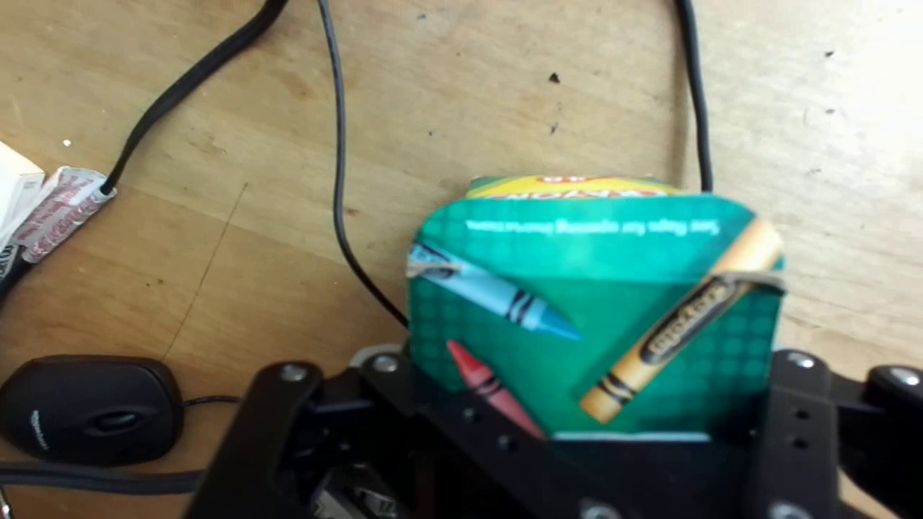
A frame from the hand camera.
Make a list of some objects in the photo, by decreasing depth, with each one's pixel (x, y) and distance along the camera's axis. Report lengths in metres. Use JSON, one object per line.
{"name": "black computer mouse", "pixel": [98, 411], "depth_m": 0.263}
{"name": "black cable", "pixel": [691, 42], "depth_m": 0.204}

